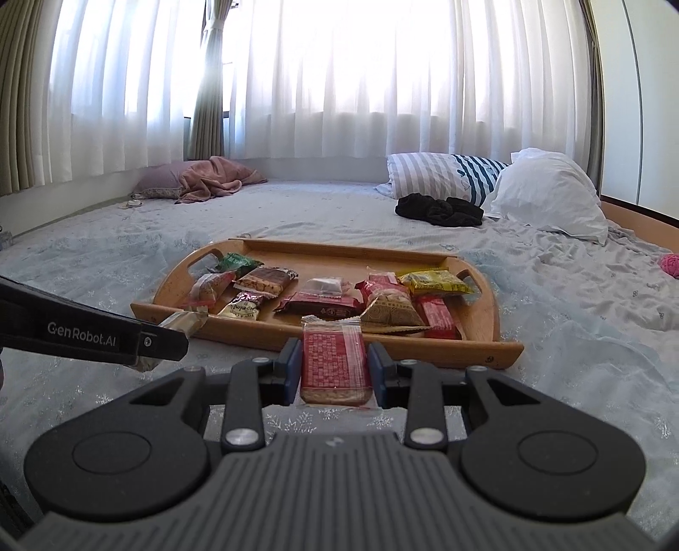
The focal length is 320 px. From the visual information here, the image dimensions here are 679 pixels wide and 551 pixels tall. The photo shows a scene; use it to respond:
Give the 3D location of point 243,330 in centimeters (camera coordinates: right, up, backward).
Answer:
(-8.1, -5.2, -26.2)

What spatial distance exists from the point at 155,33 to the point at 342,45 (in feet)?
3.350

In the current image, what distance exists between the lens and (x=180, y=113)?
140.5 centimetres

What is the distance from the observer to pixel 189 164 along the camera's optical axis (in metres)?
1.322

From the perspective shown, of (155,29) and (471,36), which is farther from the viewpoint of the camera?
(471,36)

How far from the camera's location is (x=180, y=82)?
133.9cm

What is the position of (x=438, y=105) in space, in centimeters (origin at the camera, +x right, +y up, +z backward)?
(54.7, 89.5, -148.8)

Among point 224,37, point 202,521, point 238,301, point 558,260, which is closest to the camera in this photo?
point 202,521

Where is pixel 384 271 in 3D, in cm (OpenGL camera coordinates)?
(6.4, -0.2, -42.7)

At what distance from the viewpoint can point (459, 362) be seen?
0.796 ft

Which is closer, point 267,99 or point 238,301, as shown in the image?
point 238,301

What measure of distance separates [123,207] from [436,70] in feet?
5.468

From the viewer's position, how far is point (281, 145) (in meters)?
1.715

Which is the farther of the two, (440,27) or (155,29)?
(440,27)

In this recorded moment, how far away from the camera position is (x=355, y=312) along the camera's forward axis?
0.303 meters

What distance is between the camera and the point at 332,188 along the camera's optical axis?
1.467 meters

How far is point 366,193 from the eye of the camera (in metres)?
1.331

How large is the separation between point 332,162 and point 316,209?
90.3cm

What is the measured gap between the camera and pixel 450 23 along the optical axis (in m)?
1.263

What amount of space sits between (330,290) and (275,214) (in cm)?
56.7

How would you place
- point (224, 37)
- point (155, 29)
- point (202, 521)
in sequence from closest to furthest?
point (202, 521) < point (155, 29) < point (224, 37)

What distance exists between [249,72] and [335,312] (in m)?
1.814

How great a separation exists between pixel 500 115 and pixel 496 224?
1026mm
